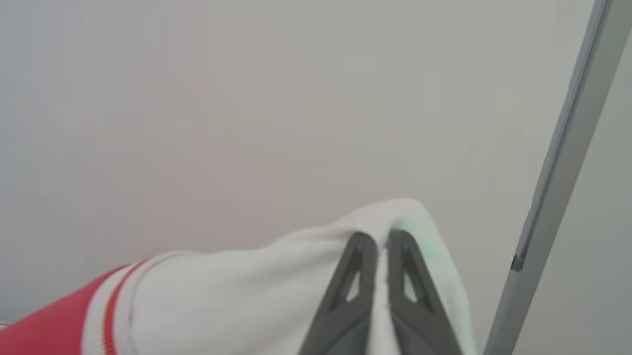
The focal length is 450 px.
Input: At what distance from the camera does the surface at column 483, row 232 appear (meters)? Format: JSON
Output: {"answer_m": 0.364}
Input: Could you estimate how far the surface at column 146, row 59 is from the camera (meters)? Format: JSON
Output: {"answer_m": 0.337}
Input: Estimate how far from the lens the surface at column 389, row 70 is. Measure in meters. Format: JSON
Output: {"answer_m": 0.349}
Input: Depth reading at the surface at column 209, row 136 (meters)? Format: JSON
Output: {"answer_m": 0.350}
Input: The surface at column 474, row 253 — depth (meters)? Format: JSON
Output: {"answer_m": 0.372}
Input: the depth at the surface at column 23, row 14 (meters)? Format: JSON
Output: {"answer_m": 0.351}
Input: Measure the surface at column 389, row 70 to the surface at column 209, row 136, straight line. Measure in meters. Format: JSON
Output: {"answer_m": 0.146}
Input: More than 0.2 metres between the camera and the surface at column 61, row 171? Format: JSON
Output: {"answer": true}
